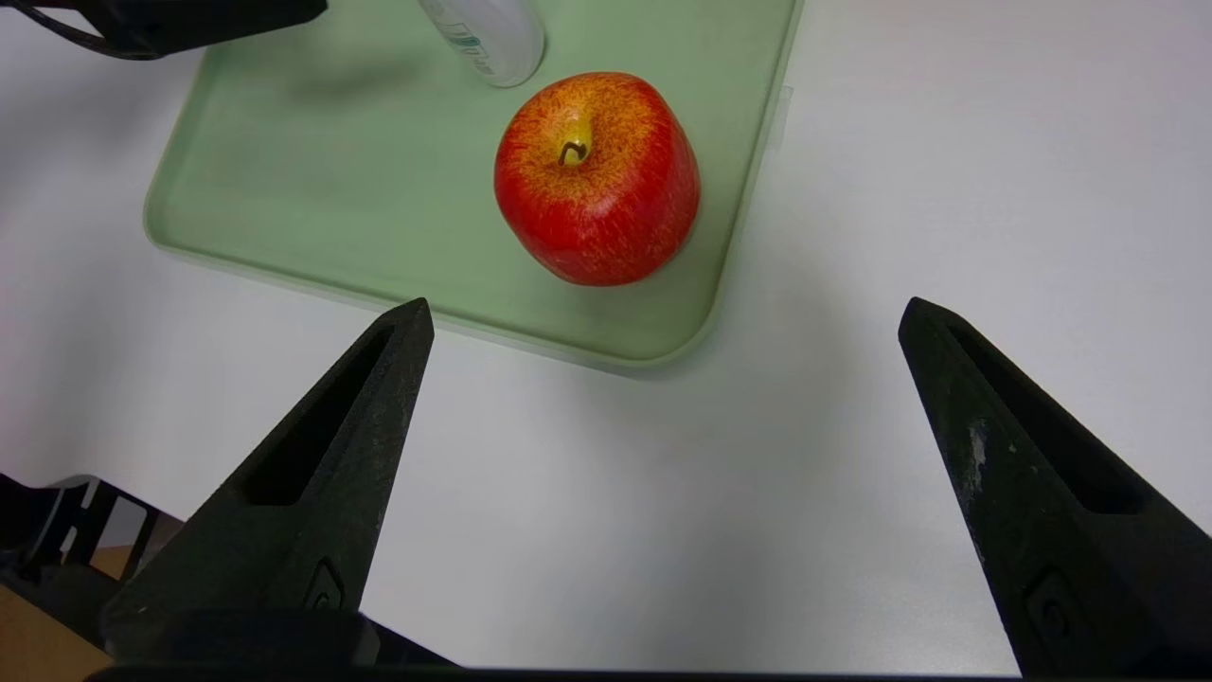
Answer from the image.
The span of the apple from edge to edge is 70 mm.
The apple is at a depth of 210 mm.
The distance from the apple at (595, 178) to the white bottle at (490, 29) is 128 mm.
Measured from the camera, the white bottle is 286 mm away.
